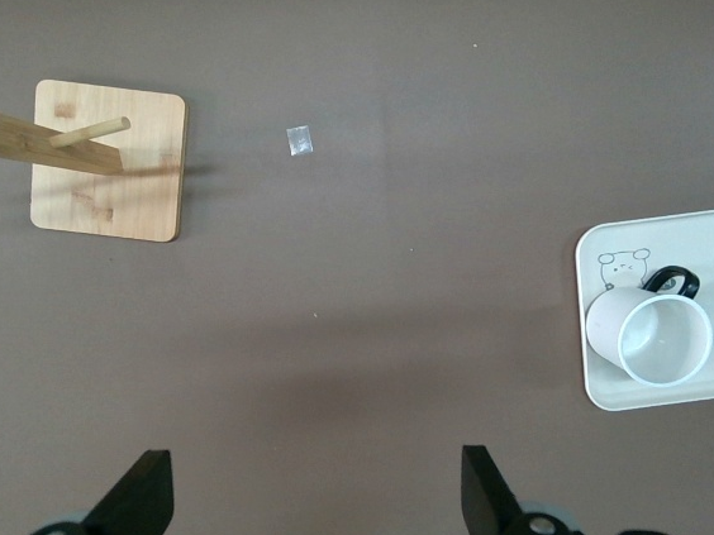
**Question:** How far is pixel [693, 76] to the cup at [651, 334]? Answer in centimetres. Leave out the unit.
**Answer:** 28.9

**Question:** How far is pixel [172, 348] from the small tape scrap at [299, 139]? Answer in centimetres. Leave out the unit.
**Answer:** 27.8

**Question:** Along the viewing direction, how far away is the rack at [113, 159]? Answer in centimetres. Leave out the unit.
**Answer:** 51.2

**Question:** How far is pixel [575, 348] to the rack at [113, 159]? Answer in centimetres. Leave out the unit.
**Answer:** 55.4

